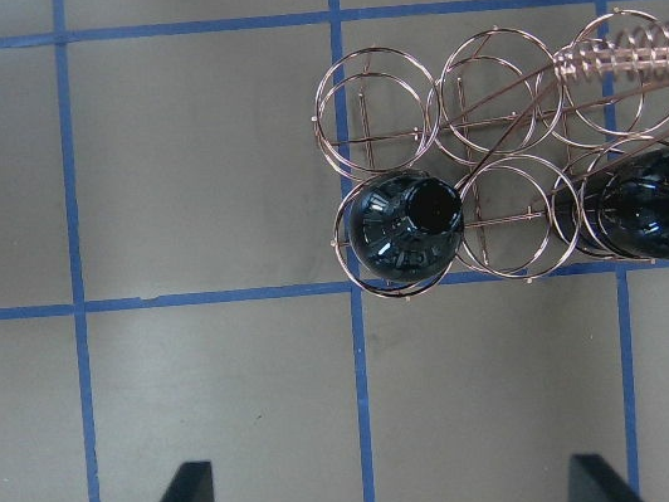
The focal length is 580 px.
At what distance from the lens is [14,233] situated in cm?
52.0

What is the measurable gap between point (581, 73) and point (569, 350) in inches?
14.62

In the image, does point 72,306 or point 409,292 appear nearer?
point 409,292

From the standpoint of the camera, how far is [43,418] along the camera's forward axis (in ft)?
1.712

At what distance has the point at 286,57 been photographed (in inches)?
20.28

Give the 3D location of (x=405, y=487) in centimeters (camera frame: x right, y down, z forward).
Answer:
(6.4, 21.2, 51.8)

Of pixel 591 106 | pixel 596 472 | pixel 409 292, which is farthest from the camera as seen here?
pixel 591 106

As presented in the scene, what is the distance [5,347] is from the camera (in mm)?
522

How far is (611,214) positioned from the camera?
1.220ft

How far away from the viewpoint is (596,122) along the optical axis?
1.680 ft

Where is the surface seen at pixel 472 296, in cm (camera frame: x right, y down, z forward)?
(12.3, 4.0, 51.5)

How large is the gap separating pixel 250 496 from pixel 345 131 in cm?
33.6

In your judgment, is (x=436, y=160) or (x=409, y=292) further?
(x=436, y=160)

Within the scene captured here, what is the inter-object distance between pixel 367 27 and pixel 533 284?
0.272m

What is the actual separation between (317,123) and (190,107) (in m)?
0.118

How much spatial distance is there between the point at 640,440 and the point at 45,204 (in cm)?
57.1

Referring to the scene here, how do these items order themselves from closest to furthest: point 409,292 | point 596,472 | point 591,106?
point 596,472, point 409,292, point 591,106

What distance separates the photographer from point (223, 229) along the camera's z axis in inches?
20.39

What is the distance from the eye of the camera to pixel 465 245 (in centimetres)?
50.1

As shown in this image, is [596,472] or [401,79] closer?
[596,472]

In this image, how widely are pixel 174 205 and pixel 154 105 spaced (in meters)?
0.090

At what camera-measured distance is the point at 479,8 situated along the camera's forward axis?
0.513m

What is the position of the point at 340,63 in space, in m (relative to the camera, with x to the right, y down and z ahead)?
(0.005, -0.158, 0.490)
